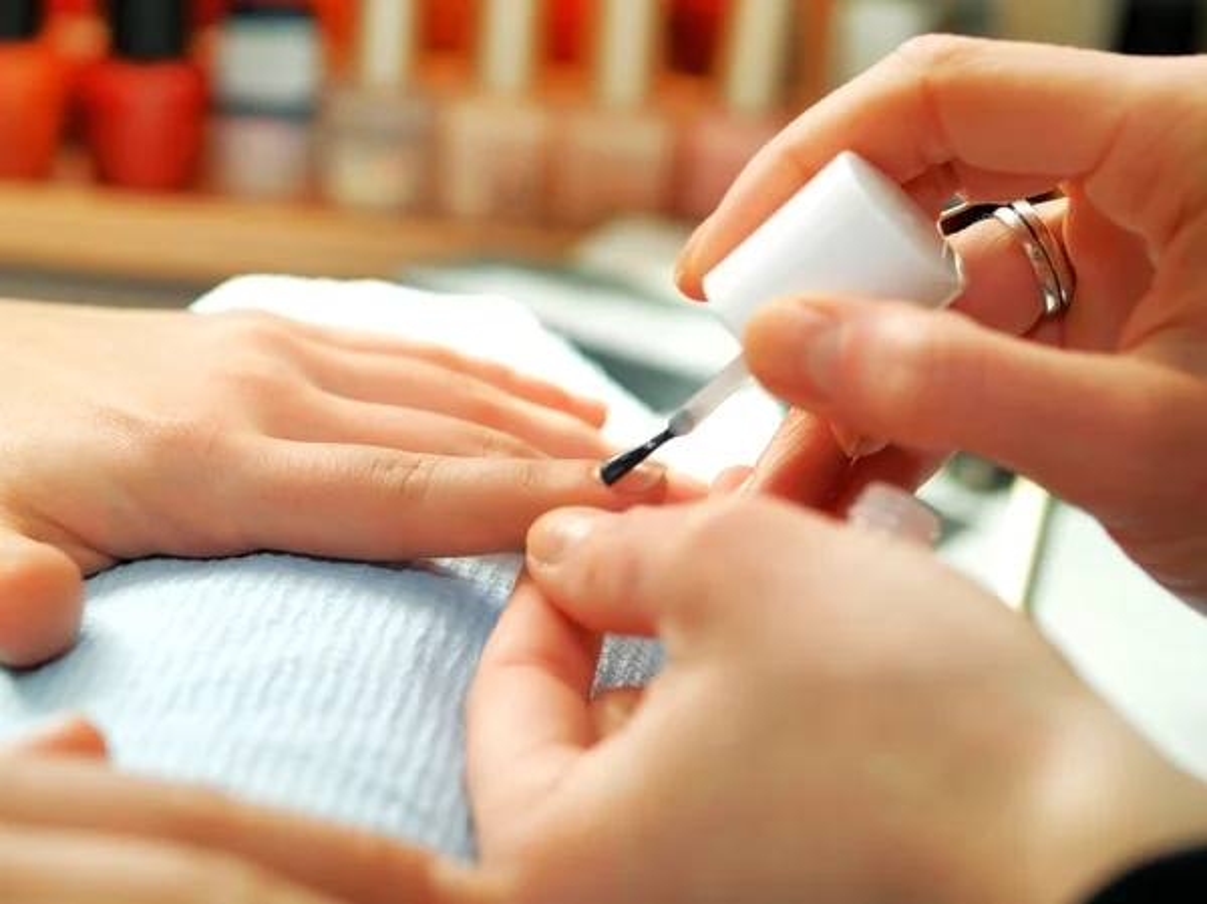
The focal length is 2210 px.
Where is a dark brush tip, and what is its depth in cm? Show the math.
Location: (632, 458)
Endpoints: (600, 478), (672, 433)
Span in the image = √((672 - 600)² + (478 - 433)²) = 85 px
True span ≈ 1.2 cm
Depth = focal length · true span / span in the image = 2210 · 1.2 / 85 = 31.2 cm
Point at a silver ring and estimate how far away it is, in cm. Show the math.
Location: (1037, 252)
Endpoints: (1012, 204), (1063, 309)
Span in the image = √((1063 - 1012)² + (309 - 204)²) = 117 px
True span ≈ 1.9 cm
Depth = focal length · true span / span in the image = 2210 · 1.9 / 117 = 35.9 cm
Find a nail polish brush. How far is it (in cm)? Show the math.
Location: (817, 264)
Endpoints: (600, 470), (910, 200)
Span in the image = √((910 - 600)² + (470 - 200)²) = 411 px
True span ≈ 5.4 cm
Depth = focal length · true span / span in the image = 2210 · 5.4 / 411 = 29.0 cm
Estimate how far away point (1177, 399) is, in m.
0.292
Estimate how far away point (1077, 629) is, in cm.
43.6
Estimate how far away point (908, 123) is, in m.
0.319
